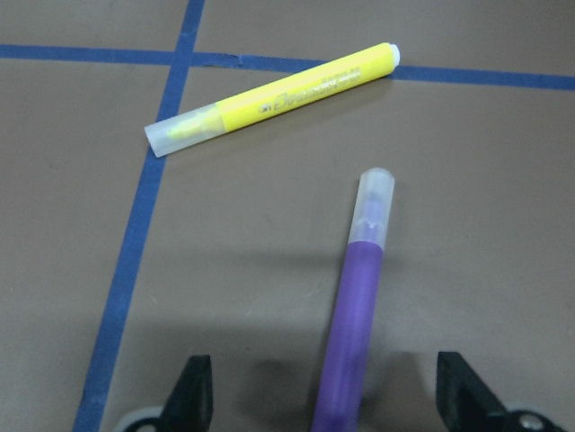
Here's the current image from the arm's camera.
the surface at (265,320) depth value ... 17.1 centimeters
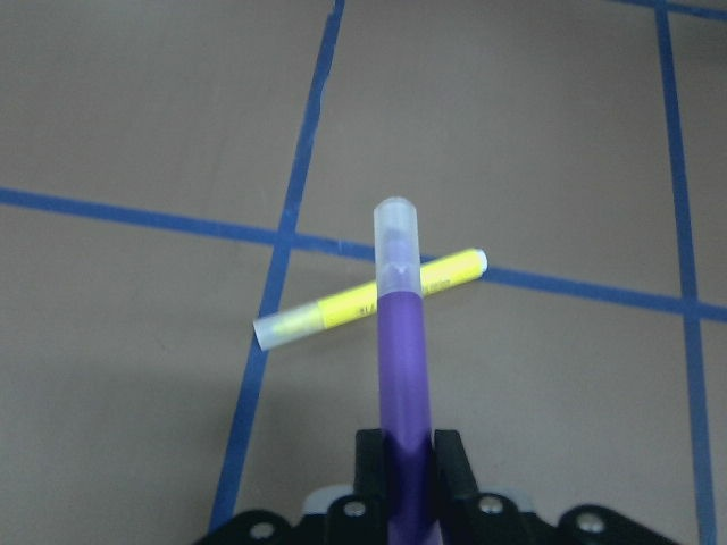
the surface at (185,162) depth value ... 32.1 centimeters
